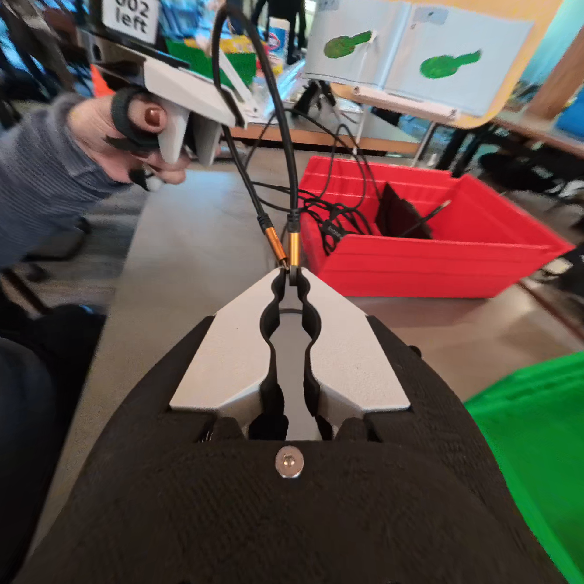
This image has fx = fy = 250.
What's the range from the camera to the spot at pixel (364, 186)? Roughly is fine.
0.37 metres
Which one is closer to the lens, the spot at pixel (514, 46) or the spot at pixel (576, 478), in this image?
The spot at pixel (576, 478)
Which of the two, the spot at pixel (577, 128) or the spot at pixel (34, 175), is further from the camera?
The spot at pixel (577, 128)
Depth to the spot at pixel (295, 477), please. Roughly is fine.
0.05 metres
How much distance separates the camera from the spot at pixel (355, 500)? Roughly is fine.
0.04 metres
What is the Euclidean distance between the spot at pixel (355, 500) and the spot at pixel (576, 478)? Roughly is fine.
0.31 metres
